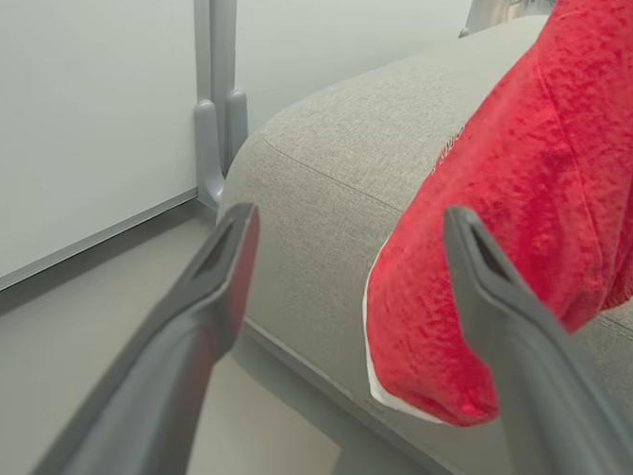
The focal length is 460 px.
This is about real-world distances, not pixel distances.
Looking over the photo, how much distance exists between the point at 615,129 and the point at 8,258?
2.234ft

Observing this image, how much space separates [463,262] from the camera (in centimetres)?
8.9

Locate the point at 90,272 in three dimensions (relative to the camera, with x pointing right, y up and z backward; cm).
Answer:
(-35.5, -5.4, -74.1)

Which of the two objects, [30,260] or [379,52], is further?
[379,52]

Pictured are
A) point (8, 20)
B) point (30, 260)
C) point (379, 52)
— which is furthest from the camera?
point (379, 52)

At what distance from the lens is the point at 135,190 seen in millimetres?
716

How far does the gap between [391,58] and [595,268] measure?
105.7 cm

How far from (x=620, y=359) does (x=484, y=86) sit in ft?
1.200

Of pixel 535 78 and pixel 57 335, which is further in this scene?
pixel 57 335

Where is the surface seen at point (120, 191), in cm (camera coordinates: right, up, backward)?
(-29.3, 7.1, -69.5)

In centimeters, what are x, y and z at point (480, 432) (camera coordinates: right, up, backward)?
(14.1, -16.6, -39.8)

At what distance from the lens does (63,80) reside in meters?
0.547

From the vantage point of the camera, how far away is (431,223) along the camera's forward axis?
253 mm

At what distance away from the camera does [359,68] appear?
105.0 centimetres

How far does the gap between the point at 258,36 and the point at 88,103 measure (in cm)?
31.1

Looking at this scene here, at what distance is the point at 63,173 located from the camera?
24.00 inches

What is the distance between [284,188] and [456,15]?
118.0cm

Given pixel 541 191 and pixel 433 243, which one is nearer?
pixel 541 191

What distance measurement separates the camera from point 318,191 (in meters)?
0.430

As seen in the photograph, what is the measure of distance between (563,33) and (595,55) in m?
0.018

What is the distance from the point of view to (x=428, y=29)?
1.236m

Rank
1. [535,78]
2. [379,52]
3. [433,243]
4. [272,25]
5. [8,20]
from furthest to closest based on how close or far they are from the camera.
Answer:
[379,52]
[272,25]
[8,20]
[433,243]
[535,78]

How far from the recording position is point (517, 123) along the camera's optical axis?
0.711 ft
